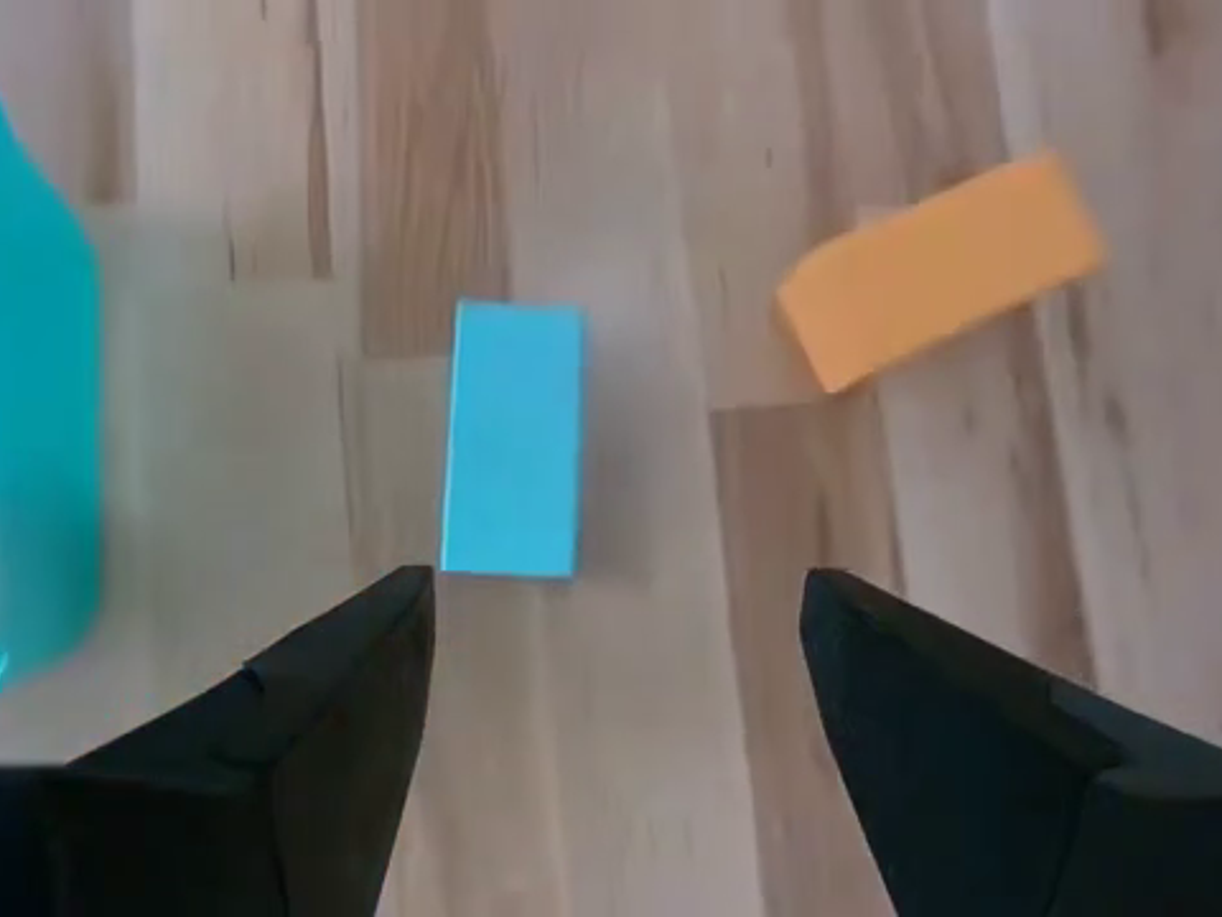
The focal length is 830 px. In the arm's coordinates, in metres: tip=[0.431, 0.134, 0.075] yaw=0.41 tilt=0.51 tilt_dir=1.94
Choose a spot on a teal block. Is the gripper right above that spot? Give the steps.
Teal block: at (510, 536)
Spot straight below the gripper: (596, 605)
Gap right in the picture ≈ -0.020 m
Gap up in the picture ≈ 0.015 m
Picture right, in the arm's axes = (cos(yaw), sin(yaw)) = (cos(0.41), sin(0.41)) = (0.917, 0.399)
Picture up, in the arm's axes = (-sin(yaw), cos(yaw)) = (-0.399, 0.917)
Move = gap right * picture right + gap up * picture up = -0.020 * (0.917, 0.399) + 0.015 * (-0.399, 0.917) = (-0.024, 0.006) m
Goal = tip + move = (0.431, 0.134) + (-0.024, 0.006) = (0.407, 0.140) m
Distance to move = sqrt((-0.024)^2 + 0.006^2) = 0.025 m
Lined up (within 0.02 m)? 0.025 >= 0.02, so no
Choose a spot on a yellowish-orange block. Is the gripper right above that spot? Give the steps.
Yellowish-orange block: at (963, 255)
Spot straight below the gripper: (596, 605)
Gap right in the picture ≈ 0.079 m
Gap up in the picture ≈ 0.075 m
Picture right, in the arm's axes = (cos(yaw), sin(yaw)) = (cos(0.41), sin(0.41)) = (0.917, 0.399)
Picture up, in the arm's axes = (-sin(yaw), cos(yaw)) = (-0.399, 0.917)
Move = gap right * picture right + gap up * picture up = 0.079 * (0.917, 0.399) + 0.075 * (-0.399, 0.917) = (0.043, 0.100) m
Goal = tip + move = (0.431, 0.134) + (0.043, 0.100) = (0.474, 0.234) m
Distance to move = sqrt(0.043^2 + 0.100^2) = 0.109 m
Lined up (within 0.02 m)? 0.109 >= 0.02, so no
